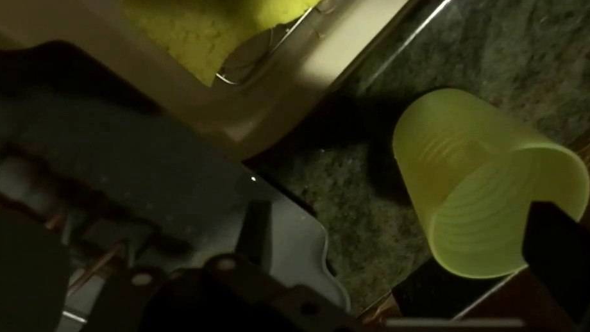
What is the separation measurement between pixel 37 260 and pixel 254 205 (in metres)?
0.075

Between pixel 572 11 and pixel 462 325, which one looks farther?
pixel 572 11

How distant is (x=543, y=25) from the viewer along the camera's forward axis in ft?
0.830

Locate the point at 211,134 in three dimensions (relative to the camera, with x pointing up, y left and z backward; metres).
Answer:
(0.019, 0.051, -0.292)

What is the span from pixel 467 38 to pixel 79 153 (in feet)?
0.668

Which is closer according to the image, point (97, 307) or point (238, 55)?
point (97, 307)

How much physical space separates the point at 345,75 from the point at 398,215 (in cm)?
10.1

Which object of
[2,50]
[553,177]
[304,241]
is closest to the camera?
[2,50]

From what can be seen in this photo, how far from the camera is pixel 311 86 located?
0.279 metres

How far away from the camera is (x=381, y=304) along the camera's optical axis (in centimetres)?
34.4

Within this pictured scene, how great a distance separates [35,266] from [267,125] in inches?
6.30

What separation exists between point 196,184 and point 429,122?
12.3 cm

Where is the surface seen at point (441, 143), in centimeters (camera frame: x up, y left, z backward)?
(1.1, -6.9, -21.9)

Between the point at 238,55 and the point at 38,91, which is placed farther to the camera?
the point at 238,55

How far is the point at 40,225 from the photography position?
0.167 meters

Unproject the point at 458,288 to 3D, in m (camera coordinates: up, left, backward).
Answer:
(-0.081, -0.108, -0.305)

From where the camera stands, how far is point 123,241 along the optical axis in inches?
9.80

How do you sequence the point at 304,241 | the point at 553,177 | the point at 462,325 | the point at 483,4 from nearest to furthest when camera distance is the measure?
1. the point at 462,325
2. the point at 553,177
3. the point at 483,4
4. the point at 304,241

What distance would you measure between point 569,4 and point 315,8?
0.142 meters

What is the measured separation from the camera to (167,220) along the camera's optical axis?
24.9 centimetres

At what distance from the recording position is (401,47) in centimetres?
24.8

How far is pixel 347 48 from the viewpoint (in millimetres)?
271

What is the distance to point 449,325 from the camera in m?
0.096
